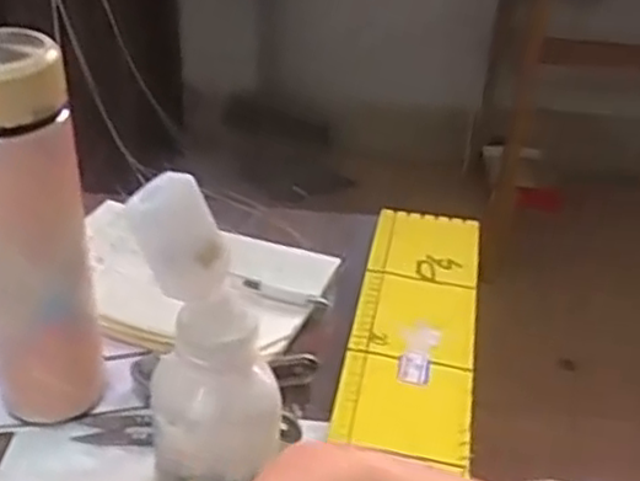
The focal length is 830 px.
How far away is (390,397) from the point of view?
19.90 inches

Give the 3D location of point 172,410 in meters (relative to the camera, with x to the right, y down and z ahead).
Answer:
(-0.071, 0.082, 0.394)

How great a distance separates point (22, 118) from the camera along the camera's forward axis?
0.39m

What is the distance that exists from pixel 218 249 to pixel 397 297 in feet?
0.82

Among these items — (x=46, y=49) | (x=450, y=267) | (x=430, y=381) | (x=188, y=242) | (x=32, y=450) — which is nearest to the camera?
(x=188, y=242)

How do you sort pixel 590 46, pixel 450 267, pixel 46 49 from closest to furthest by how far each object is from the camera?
pixel 46 49 < pixel 450 267 < pixel 590 46

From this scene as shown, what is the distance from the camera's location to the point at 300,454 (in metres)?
0.18

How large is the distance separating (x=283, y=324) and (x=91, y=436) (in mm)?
146

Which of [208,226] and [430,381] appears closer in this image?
[208,226]

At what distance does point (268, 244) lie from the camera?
2.121ft

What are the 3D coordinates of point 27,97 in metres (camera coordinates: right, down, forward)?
(-0.136, -0.067, 0.383)

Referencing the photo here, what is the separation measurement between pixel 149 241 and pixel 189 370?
2.86 inches

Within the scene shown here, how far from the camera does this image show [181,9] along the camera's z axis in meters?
1.87

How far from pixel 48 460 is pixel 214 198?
23.8 cm

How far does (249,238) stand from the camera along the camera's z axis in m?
0.65

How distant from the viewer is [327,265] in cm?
64.4

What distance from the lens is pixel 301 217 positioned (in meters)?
0.67

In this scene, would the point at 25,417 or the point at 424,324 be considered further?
the point at 424,324

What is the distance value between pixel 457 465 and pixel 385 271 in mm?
184

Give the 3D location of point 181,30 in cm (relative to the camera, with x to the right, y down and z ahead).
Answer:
(-32.1, -48.5, 191.3)

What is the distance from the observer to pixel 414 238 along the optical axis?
65.1cm

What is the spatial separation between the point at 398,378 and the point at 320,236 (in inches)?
6.54
